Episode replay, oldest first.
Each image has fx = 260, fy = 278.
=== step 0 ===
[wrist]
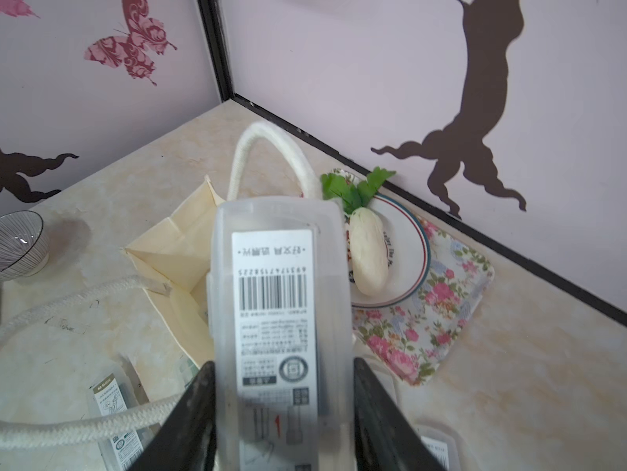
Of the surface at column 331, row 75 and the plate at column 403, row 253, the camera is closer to the plate at column 403, row 253.
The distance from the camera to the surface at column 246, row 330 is 3 in.
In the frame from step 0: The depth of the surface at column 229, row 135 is 23 in.
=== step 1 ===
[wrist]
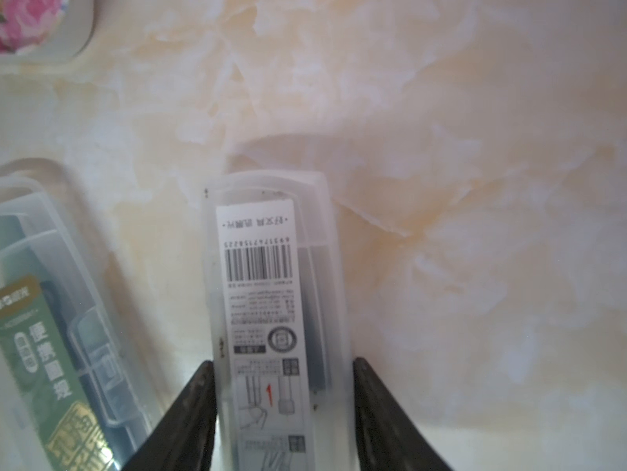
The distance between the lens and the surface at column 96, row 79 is 4 in.
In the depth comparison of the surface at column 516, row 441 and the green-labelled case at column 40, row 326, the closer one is the green-labelled case at column 40, row 326.
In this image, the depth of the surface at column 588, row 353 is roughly 4 in.
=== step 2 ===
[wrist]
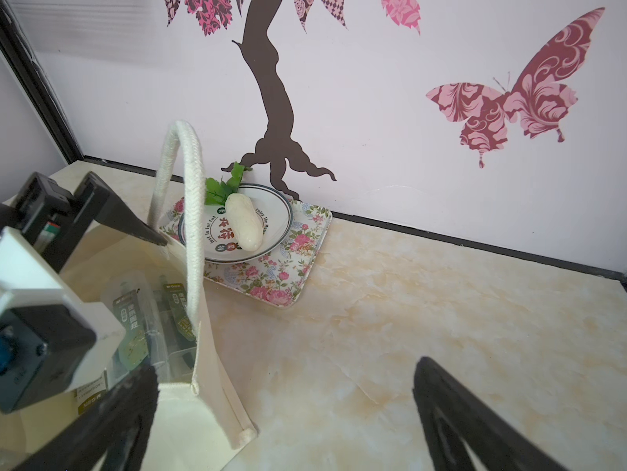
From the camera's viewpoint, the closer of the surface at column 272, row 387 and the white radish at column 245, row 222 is the surface at column 272, row 387.
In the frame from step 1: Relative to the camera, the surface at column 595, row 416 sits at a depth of 4 in.
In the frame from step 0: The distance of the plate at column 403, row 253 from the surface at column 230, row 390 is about 14 in.
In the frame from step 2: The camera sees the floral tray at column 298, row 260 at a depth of 17 in.
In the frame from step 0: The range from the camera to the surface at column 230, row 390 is 3 in.
